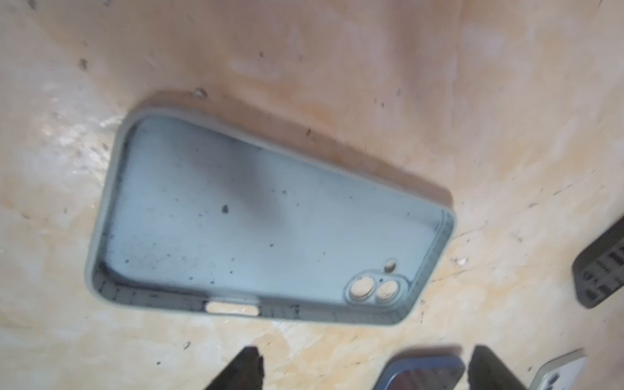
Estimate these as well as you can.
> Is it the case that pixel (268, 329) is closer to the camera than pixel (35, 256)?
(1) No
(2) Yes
1
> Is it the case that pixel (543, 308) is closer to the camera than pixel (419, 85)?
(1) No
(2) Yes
1
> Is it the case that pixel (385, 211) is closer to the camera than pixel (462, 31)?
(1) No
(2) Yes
1
